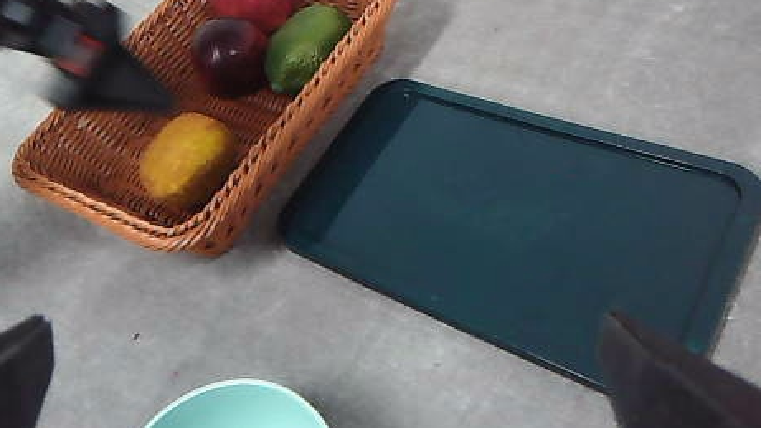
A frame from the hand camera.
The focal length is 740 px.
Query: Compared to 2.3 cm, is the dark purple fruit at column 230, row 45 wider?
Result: yes
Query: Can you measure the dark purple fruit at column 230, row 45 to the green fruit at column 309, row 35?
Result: Approximately 5.9 cm.
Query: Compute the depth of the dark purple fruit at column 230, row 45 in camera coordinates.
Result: Around 54.7 cm.
